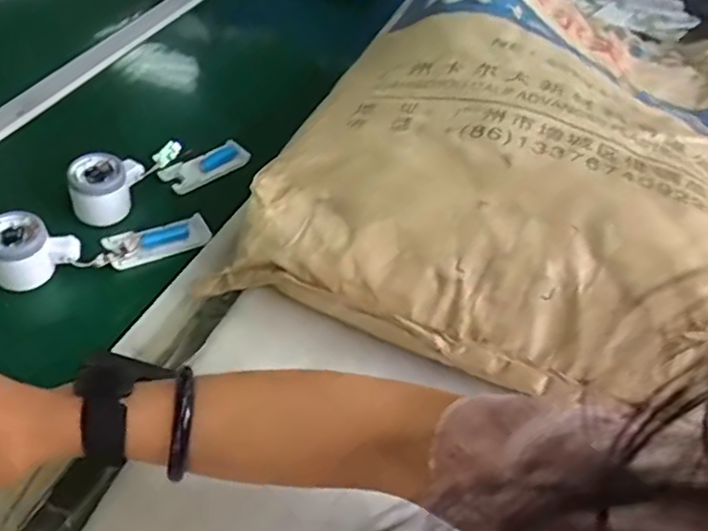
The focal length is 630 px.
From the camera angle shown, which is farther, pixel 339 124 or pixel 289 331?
pixel 339 124

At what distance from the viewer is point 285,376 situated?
14.87 inches

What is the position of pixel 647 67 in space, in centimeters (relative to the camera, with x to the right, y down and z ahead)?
(38.1, -25.8, 97.3)

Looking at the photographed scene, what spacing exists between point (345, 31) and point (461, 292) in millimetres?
720

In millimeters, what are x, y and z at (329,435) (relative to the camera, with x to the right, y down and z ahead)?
(-16, 103, 369)

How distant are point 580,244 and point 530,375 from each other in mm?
104

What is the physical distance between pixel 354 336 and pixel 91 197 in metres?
0.294

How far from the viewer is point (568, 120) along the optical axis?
0.596 metres

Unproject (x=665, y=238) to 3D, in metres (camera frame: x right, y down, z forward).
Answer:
(0.226, -0.015, 0.526)

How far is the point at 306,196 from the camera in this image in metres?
0.548

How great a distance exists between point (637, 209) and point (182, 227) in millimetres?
397

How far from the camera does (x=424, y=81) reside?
63.8cm

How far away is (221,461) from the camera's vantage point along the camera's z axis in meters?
0.374

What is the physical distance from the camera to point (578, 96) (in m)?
0.638

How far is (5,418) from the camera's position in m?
0.321

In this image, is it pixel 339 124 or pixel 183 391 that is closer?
pixel 183 391

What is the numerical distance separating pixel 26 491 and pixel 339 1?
2.933ft

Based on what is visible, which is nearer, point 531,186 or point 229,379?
point 229,379

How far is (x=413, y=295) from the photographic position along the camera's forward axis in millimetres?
517

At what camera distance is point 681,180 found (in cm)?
59.0

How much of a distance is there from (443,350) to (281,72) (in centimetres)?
84.3

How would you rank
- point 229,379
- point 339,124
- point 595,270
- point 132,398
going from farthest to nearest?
point 339,124, point 595,270, point 229,379, point 132,398

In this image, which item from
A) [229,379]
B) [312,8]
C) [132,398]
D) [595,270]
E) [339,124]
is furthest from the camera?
[312,8]
